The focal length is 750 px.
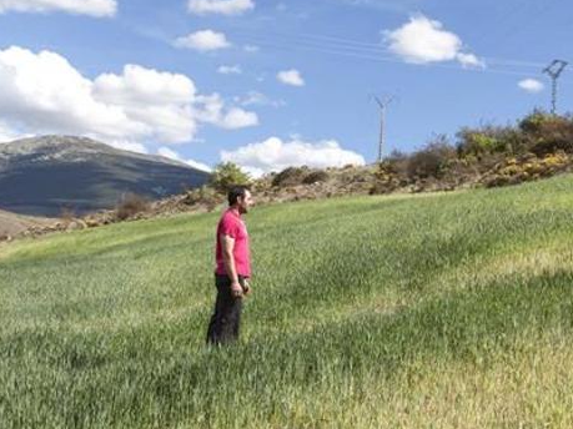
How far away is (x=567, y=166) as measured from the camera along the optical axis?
41.4m

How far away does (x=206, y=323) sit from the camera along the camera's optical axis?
11367mm

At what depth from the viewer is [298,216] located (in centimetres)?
4172

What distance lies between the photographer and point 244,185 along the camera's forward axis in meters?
9.22

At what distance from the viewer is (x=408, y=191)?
174ft

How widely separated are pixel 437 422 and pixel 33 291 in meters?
18.1

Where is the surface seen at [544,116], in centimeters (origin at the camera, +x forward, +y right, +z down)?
(5890, 2084, -793)

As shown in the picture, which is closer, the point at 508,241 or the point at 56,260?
the point at 508,241

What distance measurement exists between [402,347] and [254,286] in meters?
8.30

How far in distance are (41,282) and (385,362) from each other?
1882 centimetres

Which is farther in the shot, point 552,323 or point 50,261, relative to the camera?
point 50,261

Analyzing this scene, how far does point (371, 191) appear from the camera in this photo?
57278 millimetres

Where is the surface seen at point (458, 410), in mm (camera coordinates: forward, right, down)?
(4816, 1127, 1289)

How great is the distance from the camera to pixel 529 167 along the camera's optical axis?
4413 centimetres

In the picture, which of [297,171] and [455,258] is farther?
[297,171]

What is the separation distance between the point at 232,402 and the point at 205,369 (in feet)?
4.20

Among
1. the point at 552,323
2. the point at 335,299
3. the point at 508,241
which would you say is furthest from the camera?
the point at 508,241

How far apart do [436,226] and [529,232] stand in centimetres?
507

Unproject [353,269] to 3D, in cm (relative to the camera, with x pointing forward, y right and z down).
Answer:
(1413, 128, 105)

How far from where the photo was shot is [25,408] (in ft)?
18.6

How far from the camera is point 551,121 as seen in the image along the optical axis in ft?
184

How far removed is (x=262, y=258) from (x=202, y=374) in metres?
13.7

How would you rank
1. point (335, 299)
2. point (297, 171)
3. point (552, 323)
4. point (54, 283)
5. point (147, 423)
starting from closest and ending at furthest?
point (147, 423) → point (552, 323) → point (335, 299) → point (54, 283) → point (297, 171)
